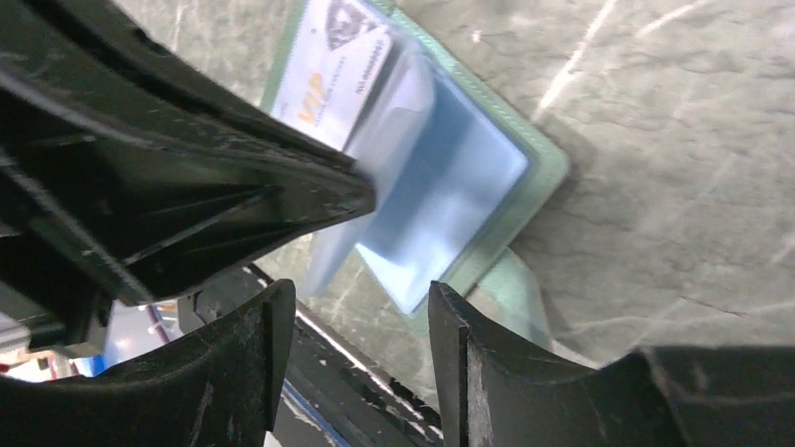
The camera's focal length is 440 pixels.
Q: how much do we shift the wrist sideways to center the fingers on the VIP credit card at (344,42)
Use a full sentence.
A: The left/right gap between the gripper fingers and the VIP credit card at (344,42) measures 1.0 cm left.
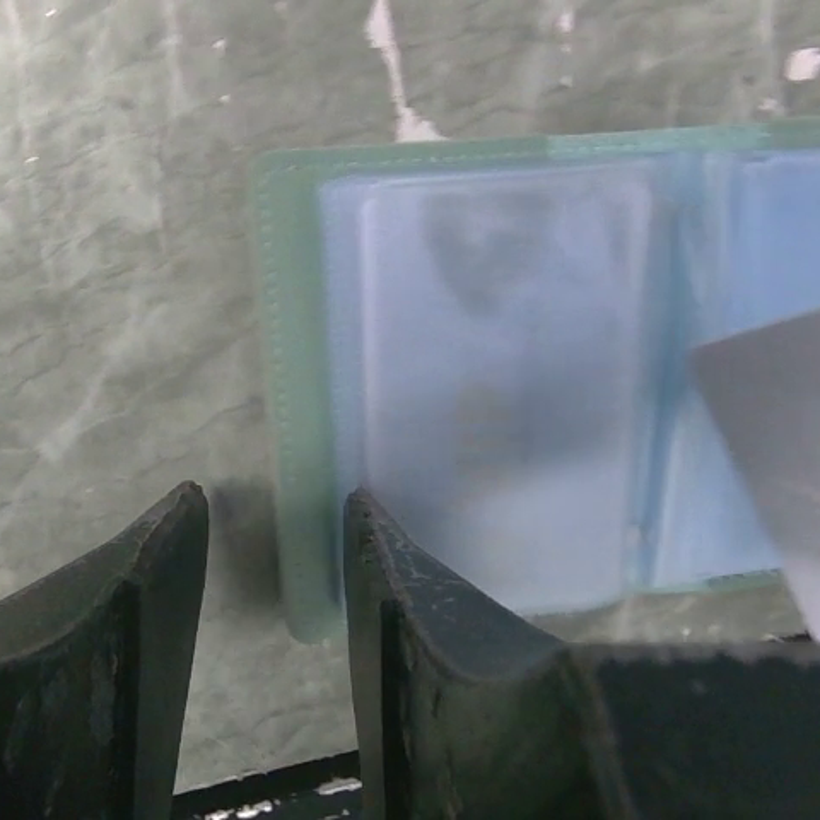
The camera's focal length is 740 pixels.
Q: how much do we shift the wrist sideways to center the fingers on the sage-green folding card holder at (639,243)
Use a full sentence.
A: The left/right gap between the gripper fingers and the sage-green folding card holder at (639,243) measures 7.5 cm right.
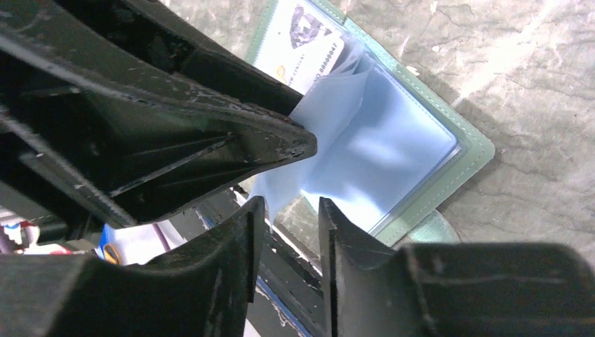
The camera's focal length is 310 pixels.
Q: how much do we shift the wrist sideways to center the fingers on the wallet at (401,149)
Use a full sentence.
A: The left/right gap between the gripper fingers and the wallet at (401,149) measures 5.4 cm right.
